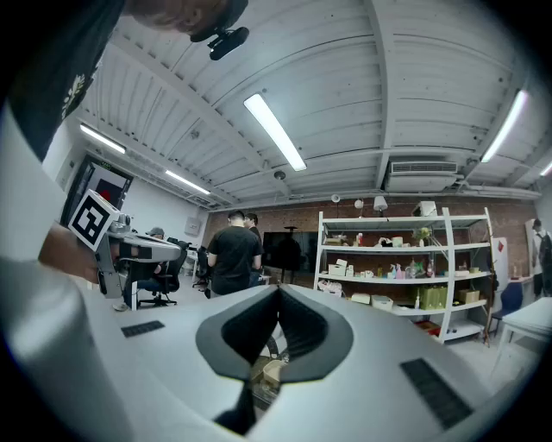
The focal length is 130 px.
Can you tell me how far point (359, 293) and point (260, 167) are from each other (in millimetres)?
2600

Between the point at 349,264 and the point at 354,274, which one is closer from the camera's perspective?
the point at 354,274

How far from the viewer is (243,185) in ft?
10.859

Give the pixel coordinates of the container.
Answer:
[273, 372]

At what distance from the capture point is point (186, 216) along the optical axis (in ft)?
14.042

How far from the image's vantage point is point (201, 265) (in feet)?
9.534

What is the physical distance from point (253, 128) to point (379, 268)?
8.975 feet

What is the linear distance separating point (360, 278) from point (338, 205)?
154.5 cm

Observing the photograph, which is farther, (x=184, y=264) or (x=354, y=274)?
(x=184, y=264)

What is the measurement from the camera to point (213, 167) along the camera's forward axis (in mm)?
2642

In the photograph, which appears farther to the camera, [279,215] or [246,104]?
[279,215]

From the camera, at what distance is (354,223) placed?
5.952 feet

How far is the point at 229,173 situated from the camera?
2.800 metres

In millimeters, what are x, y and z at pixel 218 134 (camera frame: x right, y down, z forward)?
(-959, -1397, 1743)

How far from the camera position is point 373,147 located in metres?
1.553

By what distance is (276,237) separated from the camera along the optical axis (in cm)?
255.8

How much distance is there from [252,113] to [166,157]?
2633 mm

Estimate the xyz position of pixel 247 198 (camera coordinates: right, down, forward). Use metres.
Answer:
(-0.988, -0.760, 4.084)
